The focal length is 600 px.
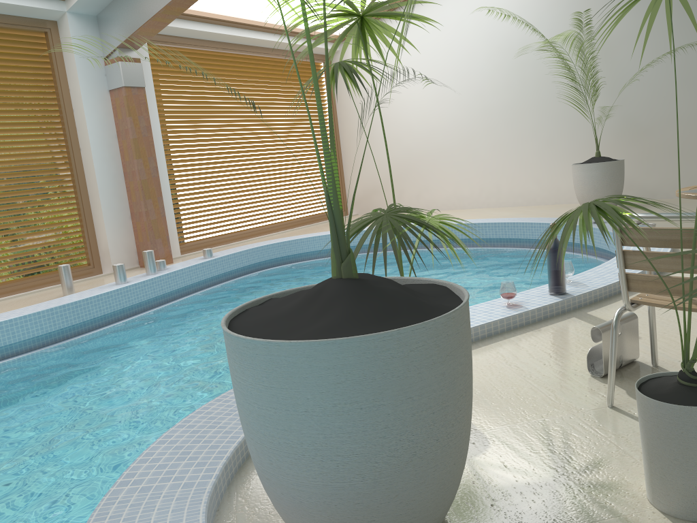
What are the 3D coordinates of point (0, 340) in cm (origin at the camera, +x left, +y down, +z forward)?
(280, 64, 486)

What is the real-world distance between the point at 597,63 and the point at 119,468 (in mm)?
8432

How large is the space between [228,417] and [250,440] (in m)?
0.92

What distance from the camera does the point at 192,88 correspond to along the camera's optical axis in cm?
898

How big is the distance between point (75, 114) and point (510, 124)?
632 cm

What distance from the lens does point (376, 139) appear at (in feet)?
36.3

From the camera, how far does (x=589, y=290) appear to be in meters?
3.70

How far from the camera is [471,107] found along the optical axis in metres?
9.92

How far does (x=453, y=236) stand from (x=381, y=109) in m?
8.53

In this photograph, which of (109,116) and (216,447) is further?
(109,116)

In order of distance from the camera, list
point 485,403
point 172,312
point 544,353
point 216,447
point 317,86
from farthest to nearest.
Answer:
point 172,312 > point 544,353 > point 485,403 > point 216,447 > point 317,86

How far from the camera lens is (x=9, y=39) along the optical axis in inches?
271

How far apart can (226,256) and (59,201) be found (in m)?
2.14

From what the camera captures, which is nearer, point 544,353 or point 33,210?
point 544,353

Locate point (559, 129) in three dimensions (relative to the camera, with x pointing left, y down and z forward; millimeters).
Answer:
(-3209, -2017, 9195)

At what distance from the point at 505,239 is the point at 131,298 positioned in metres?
4.47

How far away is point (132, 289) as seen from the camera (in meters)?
5.97

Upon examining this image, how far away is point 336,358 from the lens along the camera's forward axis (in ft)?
4.31

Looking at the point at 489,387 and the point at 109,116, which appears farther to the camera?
the point at 109,116

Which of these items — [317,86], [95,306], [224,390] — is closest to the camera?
[317,86]

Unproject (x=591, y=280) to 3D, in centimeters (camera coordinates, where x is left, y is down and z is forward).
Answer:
(-159, 13, 394)

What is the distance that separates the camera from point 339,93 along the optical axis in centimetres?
1133

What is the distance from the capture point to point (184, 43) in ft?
28.0
